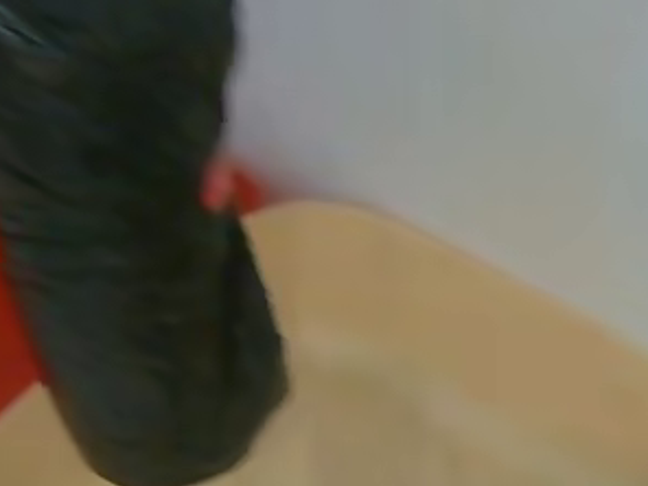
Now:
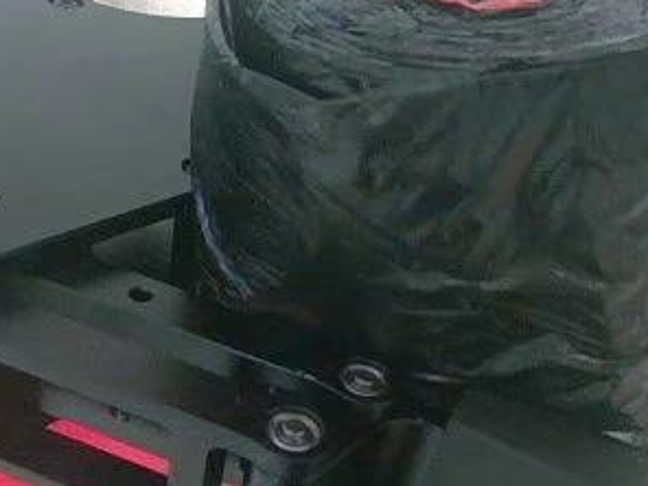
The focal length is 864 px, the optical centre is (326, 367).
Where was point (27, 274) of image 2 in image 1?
out of view
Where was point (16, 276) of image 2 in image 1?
out of view
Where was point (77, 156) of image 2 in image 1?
out of view
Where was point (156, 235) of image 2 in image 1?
out of view
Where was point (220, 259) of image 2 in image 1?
out of view
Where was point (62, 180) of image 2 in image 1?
out of view
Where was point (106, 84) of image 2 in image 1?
out of view
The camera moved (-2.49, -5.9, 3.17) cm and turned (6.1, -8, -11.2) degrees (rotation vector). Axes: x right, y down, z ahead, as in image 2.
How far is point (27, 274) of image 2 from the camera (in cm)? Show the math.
In image 1: out of view, so can't triangulate
Estimated depth ≈ 9.3 cm
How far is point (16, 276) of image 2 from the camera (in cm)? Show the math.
In image 1: out of view, so can't triangulate
Estimated depth ≈ 9.2 cm
